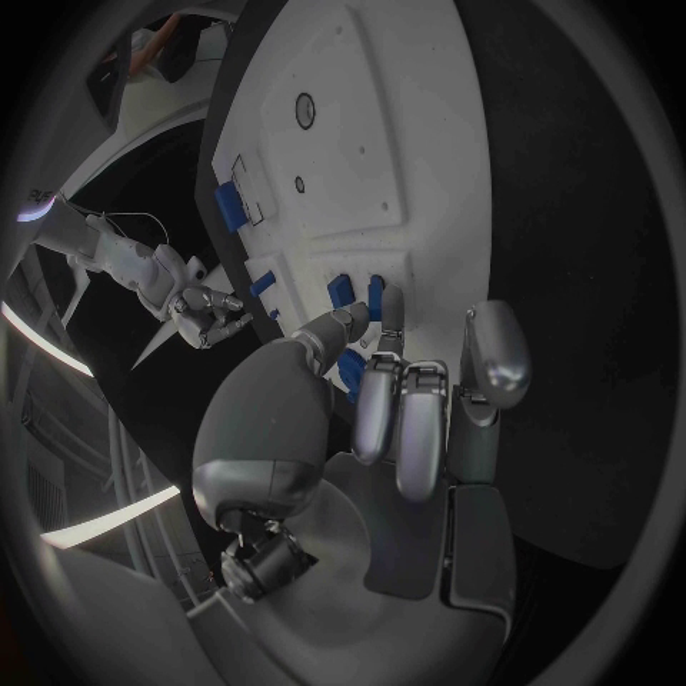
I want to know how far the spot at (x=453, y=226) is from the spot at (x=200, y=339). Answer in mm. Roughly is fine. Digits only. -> 433
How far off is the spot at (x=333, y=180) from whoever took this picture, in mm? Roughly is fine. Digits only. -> 118
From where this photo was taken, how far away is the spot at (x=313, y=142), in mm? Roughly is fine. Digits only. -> 109
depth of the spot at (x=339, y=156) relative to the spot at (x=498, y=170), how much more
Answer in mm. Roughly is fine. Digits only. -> 40
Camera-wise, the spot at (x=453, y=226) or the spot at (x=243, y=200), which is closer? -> spot at (x=453, y=226)
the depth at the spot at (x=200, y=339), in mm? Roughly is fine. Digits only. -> 332
